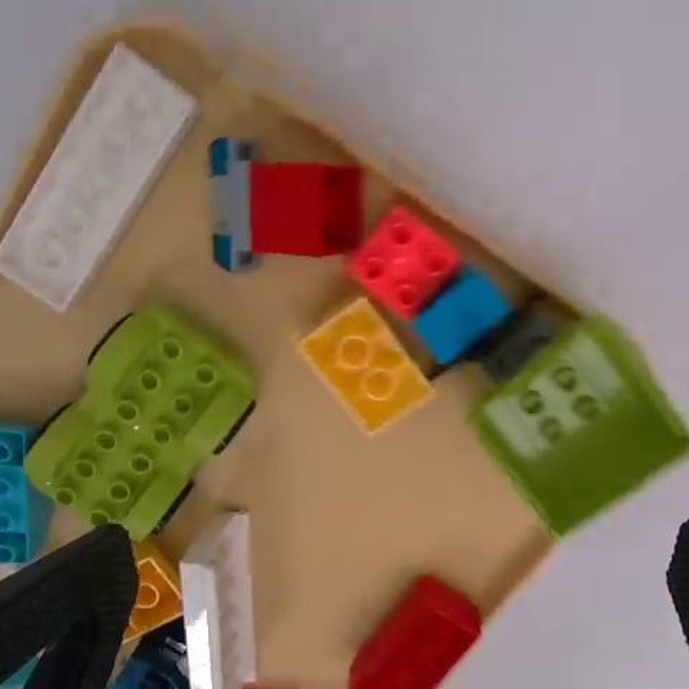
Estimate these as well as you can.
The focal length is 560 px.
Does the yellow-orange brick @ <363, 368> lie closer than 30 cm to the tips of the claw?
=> yes
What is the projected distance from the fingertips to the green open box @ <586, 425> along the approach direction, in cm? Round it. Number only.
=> 11
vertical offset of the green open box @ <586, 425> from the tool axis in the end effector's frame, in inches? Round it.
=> down: 2
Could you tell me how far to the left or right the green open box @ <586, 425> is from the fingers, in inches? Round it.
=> right: 3
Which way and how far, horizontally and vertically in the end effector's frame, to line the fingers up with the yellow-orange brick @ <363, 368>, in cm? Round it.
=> left: 2, down: 3
